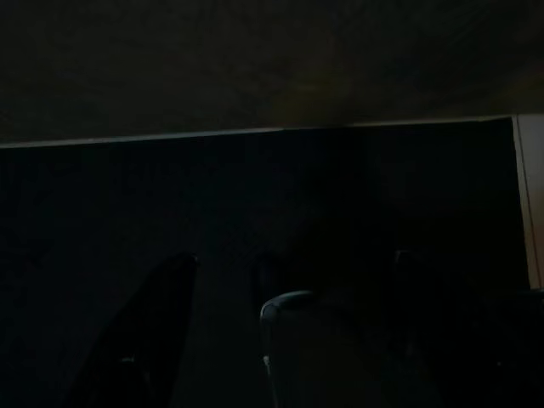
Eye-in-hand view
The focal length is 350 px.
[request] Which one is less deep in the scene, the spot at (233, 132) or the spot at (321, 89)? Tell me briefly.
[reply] The spot at (321, 89) is the nearer one.
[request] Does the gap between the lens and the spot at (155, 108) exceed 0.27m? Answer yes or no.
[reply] Yes.
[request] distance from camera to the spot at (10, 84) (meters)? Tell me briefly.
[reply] 0.354m or so.
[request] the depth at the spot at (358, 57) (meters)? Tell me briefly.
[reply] I'd estimate 0.355m.
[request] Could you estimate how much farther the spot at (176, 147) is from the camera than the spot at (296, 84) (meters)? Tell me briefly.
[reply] Around 0.215m, I think.
